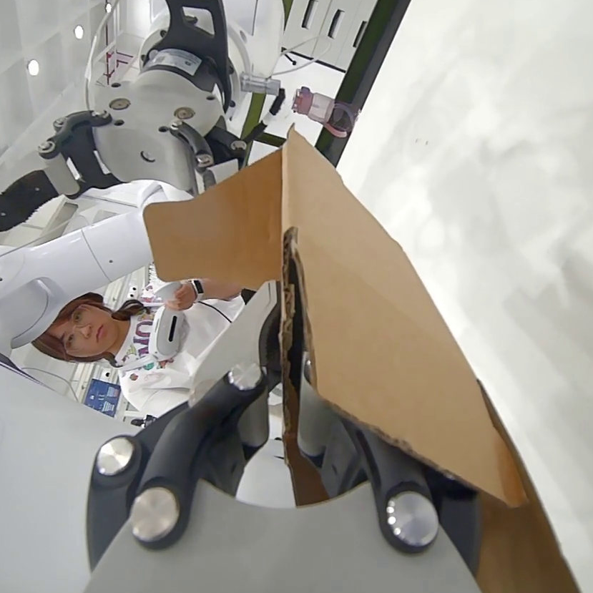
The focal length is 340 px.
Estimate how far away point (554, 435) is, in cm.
19.2
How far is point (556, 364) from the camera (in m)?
0.198
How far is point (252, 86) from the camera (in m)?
0.247
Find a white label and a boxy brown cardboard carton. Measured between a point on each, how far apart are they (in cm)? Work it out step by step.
White label: pixel (176, 59), depth ≈ 20.9 cm
Boxy brown cardboard carton: pixel (389, 363), depth ≈ 8.0 cm
Offset across the image ≈ 18.2 cm
Depth offset = 20.9 - 8.0 = 12.9 cm
Total distance = √(offset across the image² + depth offset²) = √(18.2² + 12.9²) = 22.3 cm
